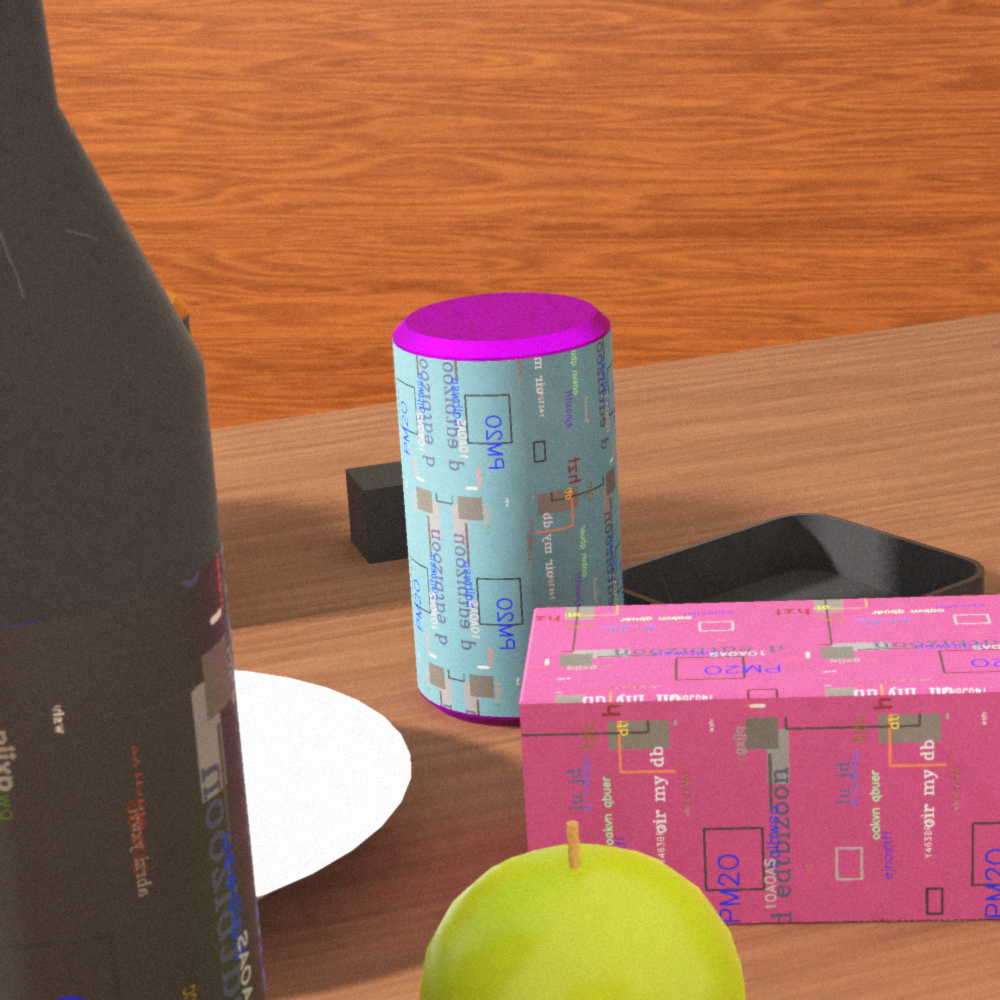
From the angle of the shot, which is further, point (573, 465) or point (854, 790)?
point (573, 465)

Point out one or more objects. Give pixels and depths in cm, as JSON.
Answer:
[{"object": "can", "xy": [503, 485], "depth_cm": 75.0}]

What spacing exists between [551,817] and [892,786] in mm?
86

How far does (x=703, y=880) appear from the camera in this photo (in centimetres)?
64.7

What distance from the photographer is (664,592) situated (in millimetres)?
852

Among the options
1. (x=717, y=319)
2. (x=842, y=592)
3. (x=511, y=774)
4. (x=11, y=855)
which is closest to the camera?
(x=11, y=855)

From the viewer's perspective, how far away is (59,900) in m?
0.479

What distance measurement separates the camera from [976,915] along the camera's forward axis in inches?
25.39

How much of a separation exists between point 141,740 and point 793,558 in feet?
1.450

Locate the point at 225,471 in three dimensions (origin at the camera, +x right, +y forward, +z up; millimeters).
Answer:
(-112, 1044, 12)

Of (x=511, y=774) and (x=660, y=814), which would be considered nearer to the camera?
(x=660, y=814)

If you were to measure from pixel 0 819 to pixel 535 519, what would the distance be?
0.305 metres

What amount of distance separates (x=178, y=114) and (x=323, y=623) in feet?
8.940

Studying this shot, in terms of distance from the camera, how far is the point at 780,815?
0.640 meters

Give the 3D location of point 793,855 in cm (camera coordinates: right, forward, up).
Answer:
(7.4, 64.3, -9.0)

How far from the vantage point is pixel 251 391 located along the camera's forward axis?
3616 millimetres

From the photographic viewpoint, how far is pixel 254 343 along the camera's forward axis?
141.39 inches

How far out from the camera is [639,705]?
2.077 feet
